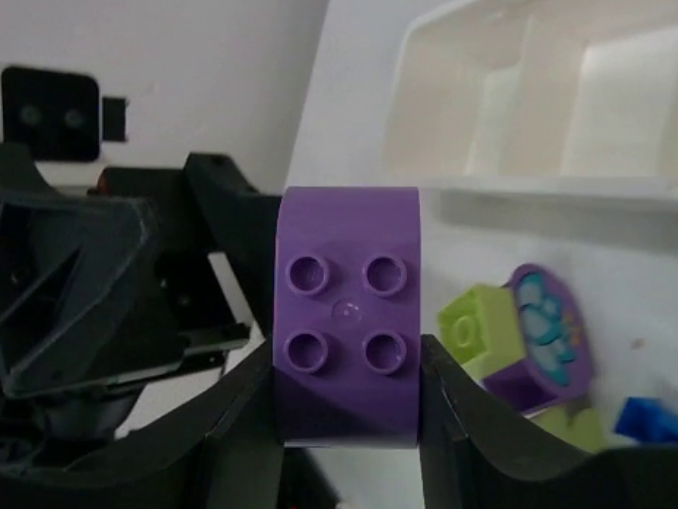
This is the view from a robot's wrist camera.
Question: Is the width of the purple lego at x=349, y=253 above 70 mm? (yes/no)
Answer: No.

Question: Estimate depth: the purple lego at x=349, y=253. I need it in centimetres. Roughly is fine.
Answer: 12 cm.

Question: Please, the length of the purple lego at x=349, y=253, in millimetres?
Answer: 57 mm.

